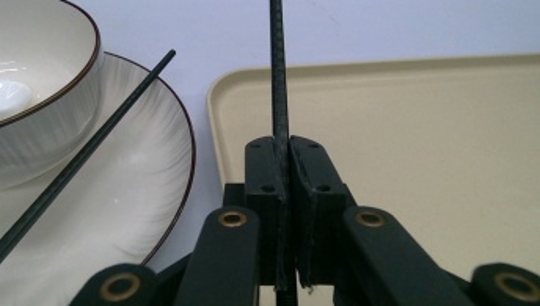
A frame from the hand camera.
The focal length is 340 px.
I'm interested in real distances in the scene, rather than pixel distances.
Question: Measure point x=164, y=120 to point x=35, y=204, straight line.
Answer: 8.5cm

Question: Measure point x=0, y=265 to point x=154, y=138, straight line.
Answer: 9.7cm

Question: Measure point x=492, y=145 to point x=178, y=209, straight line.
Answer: 22.6cm

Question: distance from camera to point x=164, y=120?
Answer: 20.2cm

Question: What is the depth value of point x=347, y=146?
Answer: 23.2cm

